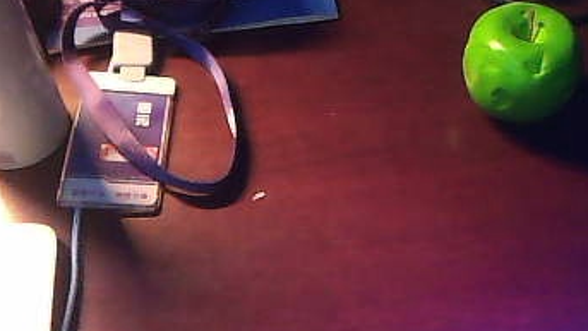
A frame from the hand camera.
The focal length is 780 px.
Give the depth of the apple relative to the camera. 50 centimetres
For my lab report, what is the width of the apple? 8 centimetres
